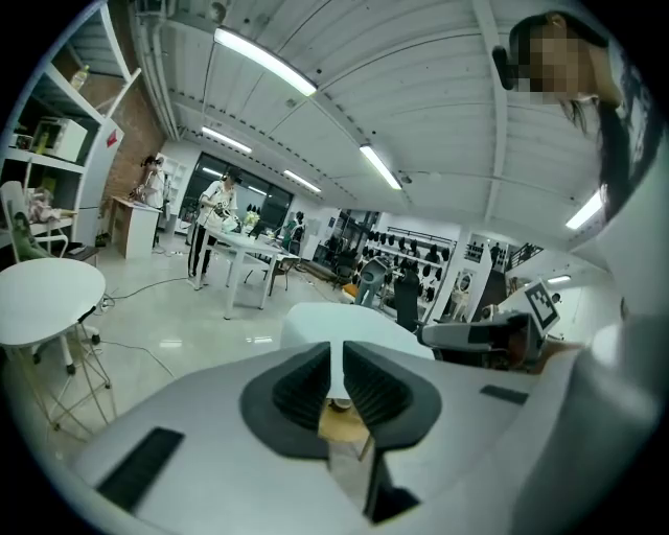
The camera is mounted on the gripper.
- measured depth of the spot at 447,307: 4.45m
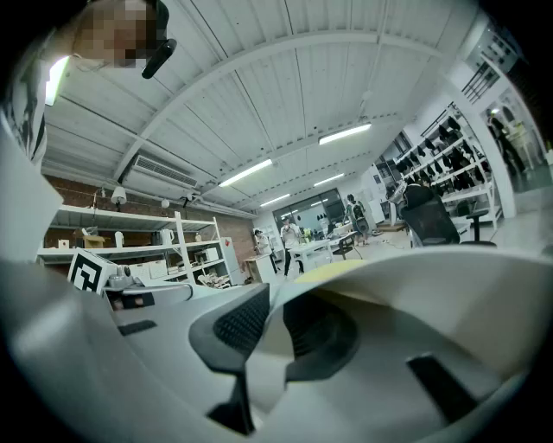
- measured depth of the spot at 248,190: 4.25m
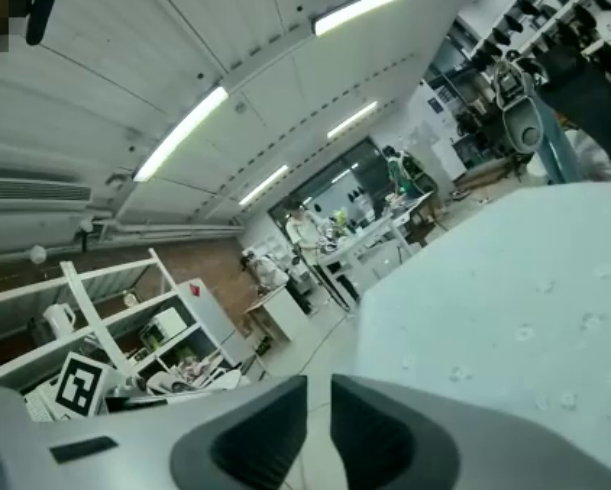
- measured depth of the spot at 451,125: 4.50m
